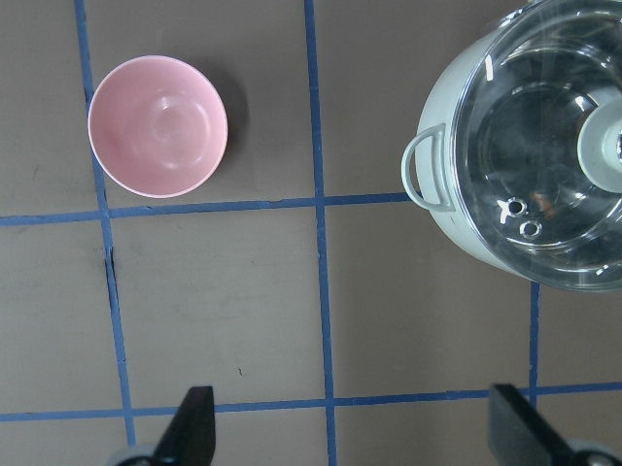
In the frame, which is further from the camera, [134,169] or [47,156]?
[47,156]

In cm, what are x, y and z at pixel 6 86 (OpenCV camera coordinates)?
(-33.1, -15.6, 47.9)

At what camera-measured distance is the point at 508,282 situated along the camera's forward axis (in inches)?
19.99

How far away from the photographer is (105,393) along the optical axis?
52.8 cm

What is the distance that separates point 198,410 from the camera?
128 millimetres

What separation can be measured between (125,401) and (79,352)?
0.079 m

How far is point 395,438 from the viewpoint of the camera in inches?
21.05

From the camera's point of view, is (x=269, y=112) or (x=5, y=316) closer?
(x=269, y=112)

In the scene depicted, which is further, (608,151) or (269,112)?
(269,112)

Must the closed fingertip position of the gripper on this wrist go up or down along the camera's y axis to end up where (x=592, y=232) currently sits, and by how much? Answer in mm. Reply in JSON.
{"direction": "up", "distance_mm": 58}

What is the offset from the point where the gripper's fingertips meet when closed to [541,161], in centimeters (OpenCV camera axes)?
(19.5, -12.3, 25.0)

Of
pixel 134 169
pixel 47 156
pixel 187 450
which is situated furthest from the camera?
pixel 47 156

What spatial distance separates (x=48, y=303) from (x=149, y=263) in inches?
5.02

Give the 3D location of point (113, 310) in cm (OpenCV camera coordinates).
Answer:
(-23.1, 8.9, 51.4)

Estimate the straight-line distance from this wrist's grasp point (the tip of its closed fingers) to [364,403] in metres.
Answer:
0.398

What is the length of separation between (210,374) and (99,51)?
375 mm

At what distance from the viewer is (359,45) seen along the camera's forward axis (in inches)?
18.58

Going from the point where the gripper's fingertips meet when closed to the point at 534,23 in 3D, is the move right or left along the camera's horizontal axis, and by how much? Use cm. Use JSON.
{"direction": "right", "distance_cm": 16.1}

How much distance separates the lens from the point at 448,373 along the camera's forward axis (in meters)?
0.523

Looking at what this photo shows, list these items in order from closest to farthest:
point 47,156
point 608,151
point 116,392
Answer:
point 608,151 < point 47,156 < point 116,392

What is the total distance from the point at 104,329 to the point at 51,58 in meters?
0.302

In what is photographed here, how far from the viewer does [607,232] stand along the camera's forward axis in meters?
0.400

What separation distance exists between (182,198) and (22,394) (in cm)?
30.6

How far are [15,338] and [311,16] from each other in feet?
1.616

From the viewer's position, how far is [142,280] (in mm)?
509

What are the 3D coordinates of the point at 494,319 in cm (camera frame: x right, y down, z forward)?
(20.4, 10.0, 51.4)

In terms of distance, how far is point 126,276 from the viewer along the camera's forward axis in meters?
0.508
